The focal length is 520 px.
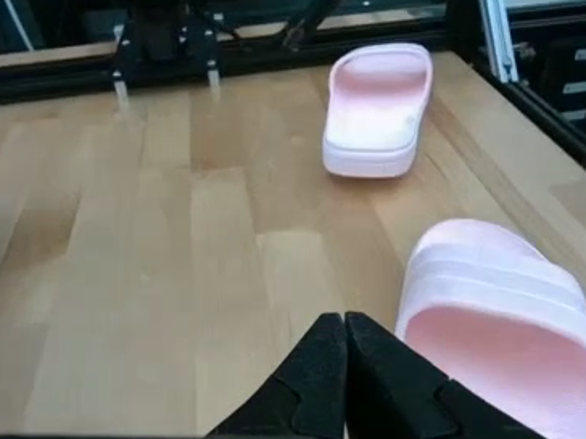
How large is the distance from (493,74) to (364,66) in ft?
0.549

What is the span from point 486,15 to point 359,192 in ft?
1.016

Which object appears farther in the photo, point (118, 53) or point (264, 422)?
point (118, 53)

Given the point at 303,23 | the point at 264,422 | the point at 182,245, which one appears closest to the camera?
the point at 264,422

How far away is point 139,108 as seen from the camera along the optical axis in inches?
22.88

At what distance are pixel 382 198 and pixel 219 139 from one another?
0.183m

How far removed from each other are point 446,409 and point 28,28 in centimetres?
96.9

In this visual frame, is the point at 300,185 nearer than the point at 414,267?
No

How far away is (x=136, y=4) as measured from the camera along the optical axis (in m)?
0.587

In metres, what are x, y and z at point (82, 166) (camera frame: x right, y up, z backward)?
(-0.196, 0.049, -0.489)

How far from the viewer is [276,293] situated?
0.342 metres

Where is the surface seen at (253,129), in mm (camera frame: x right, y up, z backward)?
(-39, 89, -527)

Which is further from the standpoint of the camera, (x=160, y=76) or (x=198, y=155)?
(x=160, y=76)

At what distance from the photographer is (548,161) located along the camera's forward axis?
1.469 feet

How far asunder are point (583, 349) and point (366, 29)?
1.732 feet

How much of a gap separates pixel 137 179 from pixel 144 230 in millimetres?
77

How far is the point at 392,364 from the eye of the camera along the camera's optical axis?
0.253 ft

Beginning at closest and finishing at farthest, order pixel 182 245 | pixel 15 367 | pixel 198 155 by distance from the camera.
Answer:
pixel 15 367
pixel 182 245
pixel 198 155

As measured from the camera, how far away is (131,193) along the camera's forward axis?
0.447m

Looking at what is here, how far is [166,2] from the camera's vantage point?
0.592m

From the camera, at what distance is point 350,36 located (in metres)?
0.658

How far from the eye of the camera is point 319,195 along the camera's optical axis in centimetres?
42.7

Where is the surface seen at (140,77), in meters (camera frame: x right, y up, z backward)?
(-0.173, 0.160, -0.602)
